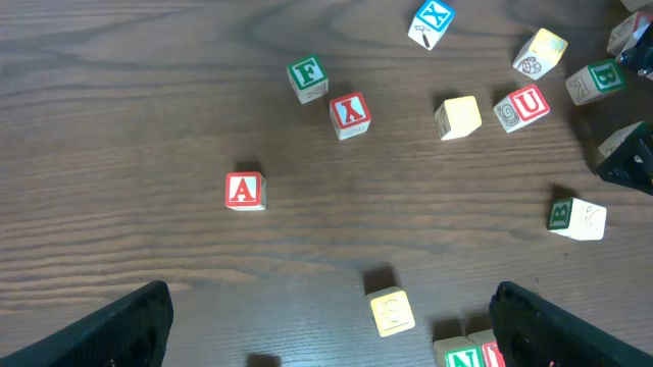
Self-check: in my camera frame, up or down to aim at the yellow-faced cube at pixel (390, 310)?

down

